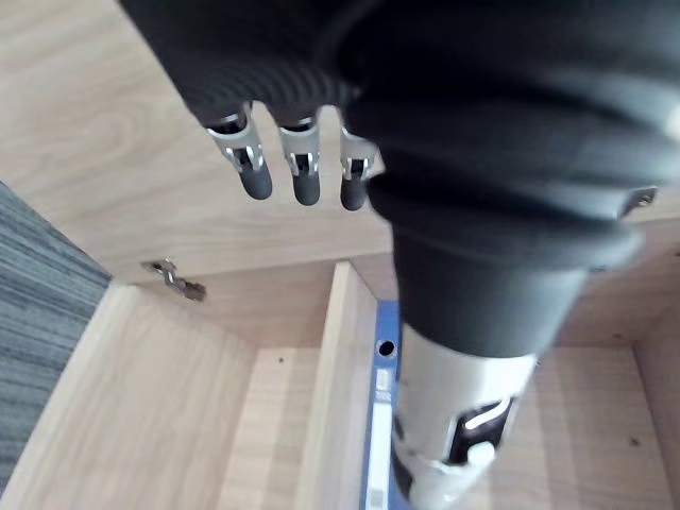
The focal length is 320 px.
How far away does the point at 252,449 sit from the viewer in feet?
2.200

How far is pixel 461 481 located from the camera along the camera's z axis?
3.83 inches

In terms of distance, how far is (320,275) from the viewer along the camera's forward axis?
41.0 centimetres

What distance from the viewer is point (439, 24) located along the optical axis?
43 mm

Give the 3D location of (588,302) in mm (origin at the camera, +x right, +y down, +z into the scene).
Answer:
(297, 50, 396)

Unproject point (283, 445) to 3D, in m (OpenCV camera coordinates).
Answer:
(-0.134, 0.378, 0.656)

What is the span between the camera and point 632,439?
0.459 m

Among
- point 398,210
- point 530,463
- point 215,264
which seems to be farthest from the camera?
point 530,463

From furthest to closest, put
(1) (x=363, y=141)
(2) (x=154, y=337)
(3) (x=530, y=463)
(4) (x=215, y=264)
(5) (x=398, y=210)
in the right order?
(2) (x=154, y=337)
(3) (x=530, y=463)
(4) (x=215, y=264)
(1) (x=363, y=141)
(5) (x=398, y=210)

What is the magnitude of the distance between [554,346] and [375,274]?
1.256 feet

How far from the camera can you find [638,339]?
0.477 meters

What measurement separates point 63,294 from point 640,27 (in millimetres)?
673

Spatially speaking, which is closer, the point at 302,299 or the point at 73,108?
the point at 73,108

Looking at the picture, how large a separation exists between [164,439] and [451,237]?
0.680 meters

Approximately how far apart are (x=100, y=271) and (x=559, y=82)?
685 mm

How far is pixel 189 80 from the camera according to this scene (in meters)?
0.066

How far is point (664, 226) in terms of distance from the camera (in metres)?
0.261

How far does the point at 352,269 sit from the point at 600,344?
0.439 m

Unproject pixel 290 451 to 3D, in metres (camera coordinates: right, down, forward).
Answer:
(-0.117, 0.383, 0.647)

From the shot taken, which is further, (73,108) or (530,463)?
(530,463)

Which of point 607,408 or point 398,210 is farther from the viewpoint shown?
point 607,408

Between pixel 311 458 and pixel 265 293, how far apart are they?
25.2 cm

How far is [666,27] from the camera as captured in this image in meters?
0.035
